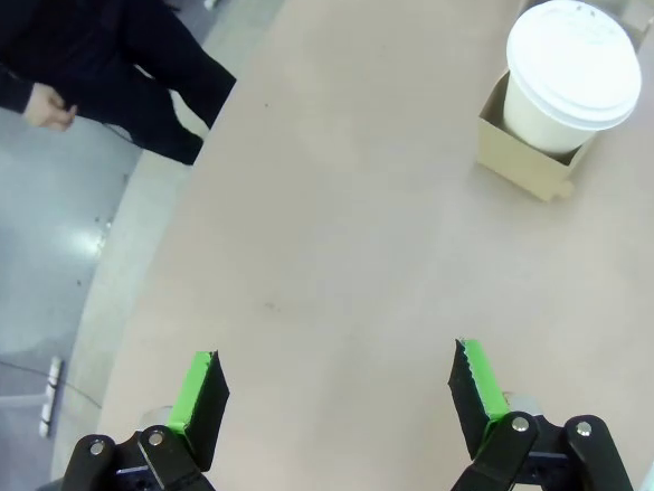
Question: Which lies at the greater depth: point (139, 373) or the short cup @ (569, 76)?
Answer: The more distant is point (139, 373).

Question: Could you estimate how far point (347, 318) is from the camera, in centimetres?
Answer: Roughly 38.8 cm.

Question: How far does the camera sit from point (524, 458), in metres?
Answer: Point (524, 458) sits about 0.077 m away.

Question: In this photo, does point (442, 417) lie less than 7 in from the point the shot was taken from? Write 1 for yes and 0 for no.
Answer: 0

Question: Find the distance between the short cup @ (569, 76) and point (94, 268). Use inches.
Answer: Estimated: 79.0 in.

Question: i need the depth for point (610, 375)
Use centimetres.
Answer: Around 29.7 cm.

